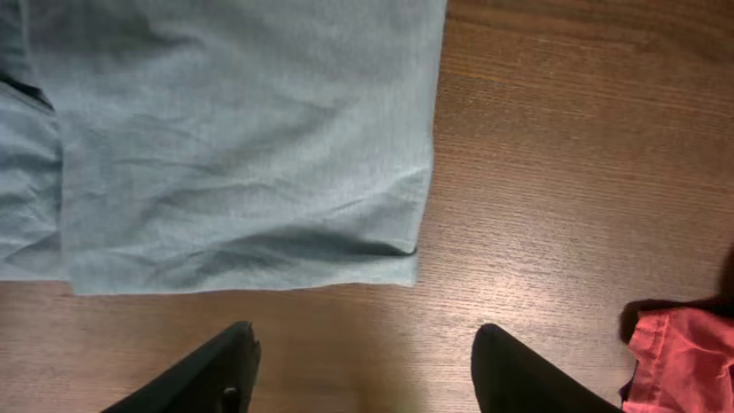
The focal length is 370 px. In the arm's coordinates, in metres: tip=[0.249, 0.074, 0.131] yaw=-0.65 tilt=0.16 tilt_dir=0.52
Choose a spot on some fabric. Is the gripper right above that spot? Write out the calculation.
Fabric: pixel (681, 344)
Going straight down, the gripper lands at: (350, 199)
Offset right in the image ≈ 0.226 m
Offset up in the image ≈ -0.101 m
Image right, in the arm's axes = (cos(yaw), sin(yaw)) = (cos(-0.65), sin(-0.65)) = (0.796, -0.605)
Image up, in the arm's axes = (-sin(yaw), cos(yaw)) = (0.605, 0.796)
Move = offset right × image right + offset up × image up = 0.226 × (0.796, -0.605) + (-0.101) × (0.605, 0.796) = (0.119, -0.217) m
Goal = tip + move = (0.249, 0.074) + (0.119, -0.217) = (0.368, -0.143) m
Distance to move = √(0.119² + (-0.217)²) = 0.247 m
Lined up (within 0.02 m)? 0.247 ≥ 0.02, so no
